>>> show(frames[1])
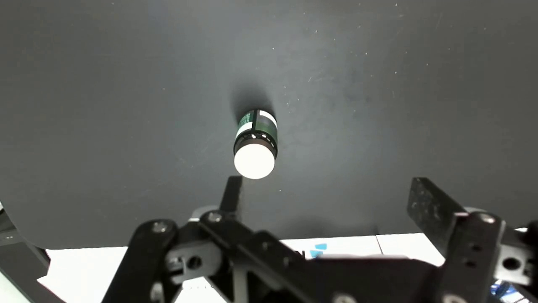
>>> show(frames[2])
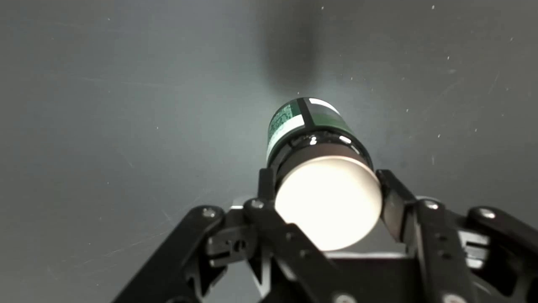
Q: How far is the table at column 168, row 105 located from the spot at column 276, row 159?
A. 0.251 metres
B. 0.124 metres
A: A
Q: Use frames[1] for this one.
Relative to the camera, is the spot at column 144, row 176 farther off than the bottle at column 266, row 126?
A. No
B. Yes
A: B
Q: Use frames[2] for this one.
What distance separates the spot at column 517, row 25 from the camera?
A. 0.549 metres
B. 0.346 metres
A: B
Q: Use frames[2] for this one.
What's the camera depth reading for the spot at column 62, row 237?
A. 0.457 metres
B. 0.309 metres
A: A
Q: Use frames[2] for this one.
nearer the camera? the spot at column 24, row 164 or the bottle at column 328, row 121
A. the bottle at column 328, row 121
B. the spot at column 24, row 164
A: A
